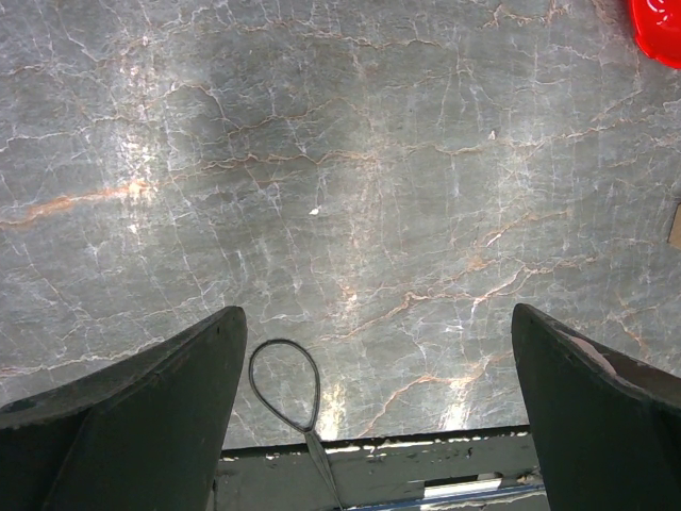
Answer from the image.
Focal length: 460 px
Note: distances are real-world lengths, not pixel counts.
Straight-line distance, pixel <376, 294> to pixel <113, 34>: 17.9cm.
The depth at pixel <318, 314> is 27.2cm.
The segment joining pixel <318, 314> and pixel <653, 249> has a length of 24.1cm.
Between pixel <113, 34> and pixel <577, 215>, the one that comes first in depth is pixel <113, 34>.
